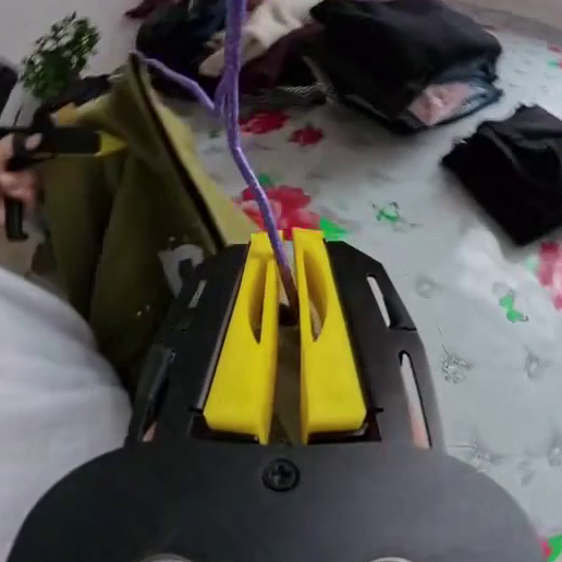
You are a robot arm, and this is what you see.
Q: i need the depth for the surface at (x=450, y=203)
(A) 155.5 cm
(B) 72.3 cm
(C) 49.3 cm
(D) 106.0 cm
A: C
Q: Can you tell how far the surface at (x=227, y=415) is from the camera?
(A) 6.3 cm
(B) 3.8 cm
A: A
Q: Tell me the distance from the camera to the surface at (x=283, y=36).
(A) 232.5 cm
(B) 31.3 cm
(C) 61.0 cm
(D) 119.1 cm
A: C
